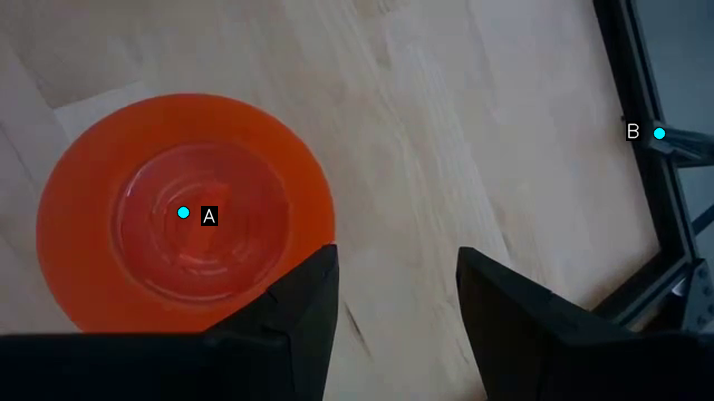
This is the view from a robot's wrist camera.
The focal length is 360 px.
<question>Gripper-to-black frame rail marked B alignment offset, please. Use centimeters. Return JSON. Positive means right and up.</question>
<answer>{"right_cm": 24.8, "up_cm": 0.3}</answer>
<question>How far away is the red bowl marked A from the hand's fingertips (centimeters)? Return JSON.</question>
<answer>{"value_cm": 13.5}</answer>
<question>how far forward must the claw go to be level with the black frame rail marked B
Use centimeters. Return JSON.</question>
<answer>{"value_cm": 21.6}</answer>
